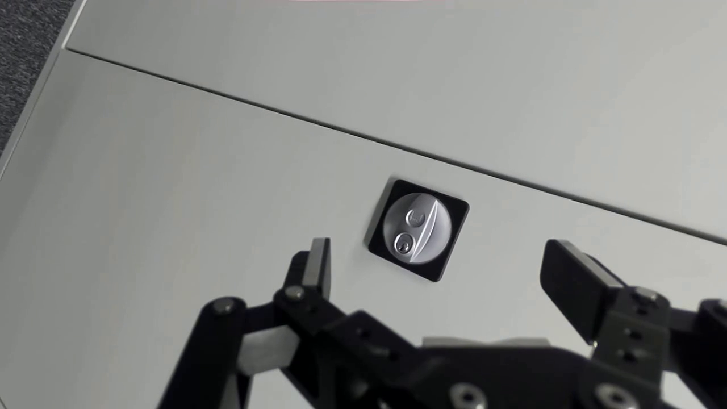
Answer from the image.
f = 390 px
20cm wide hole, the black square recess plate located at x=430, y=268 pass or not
yes
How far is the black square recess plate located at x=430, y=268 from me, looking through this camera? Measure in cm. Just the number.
38.9
